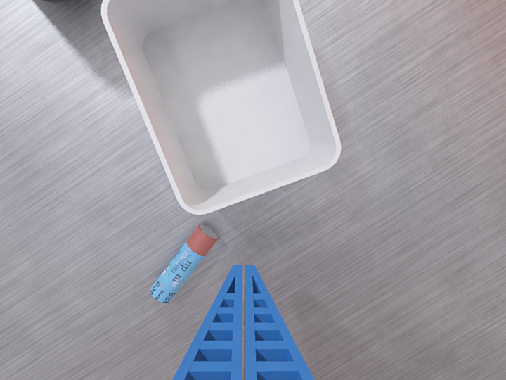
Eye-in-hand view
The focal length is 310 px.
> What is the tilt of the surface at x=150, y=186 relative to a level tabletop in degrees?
0
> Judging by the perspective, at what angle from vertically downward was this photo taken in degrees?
11
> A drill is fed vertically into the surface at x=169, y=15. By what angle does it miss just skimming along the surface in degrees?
0
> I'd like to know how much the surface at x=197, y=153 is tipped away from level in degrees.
0
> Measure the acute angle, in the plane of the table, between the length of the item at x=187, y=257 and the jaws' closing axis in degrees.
54
